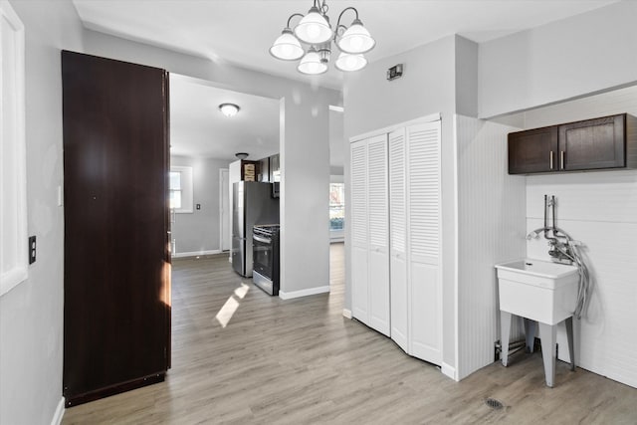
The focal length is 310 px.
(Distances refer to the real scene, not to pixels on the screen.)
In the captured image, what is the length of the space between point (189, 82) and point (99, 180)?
1868 millimetres

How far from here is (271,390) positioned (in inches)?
89.7

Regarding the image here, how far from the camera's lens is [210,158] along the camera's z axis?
8680mm

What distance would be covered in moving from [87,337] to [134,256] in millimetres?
606

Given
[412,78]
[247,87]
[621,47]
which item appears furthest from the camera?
[247,87]

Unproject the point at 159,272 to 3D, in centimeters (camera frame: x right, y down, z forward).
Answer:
(-121, 46, 238)

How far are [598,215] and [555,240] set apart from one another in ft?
1.15

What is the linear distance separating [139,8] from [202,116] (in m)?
2.61

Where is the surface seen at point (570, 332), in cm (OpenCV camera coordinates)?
(206, 98, 254)

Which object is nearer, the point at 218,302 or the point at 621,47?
the point at 621,47

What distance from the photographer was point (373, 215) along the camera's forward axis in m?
3.21

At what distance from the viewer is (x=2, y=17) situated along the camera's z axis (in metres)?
1.13

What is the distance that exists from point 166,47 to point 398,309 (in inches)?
138

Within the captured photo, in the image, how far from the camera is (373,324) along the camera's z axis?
10.7 feet

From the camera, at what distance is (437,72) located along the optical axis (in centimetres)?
262

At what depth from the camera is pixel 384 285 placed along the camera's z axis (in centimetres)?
310

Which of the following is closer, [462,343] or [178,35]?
[462,343]

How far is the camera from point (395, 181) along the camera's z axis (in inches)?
114

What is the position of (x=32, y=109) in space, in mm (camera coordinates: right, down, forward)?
(-1378, -494, 1502)

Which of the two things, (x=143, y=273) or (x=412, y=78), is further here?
(x=412, y=78)

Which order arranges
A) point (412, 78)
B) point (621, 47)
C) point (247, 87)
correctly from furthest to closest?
1. point (247, 87)
2. point (412, 78)
3. point (621, 47)

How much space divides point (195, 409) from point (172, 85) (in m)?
3.47

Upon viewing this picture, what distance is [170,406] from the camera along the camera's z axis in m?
2.10
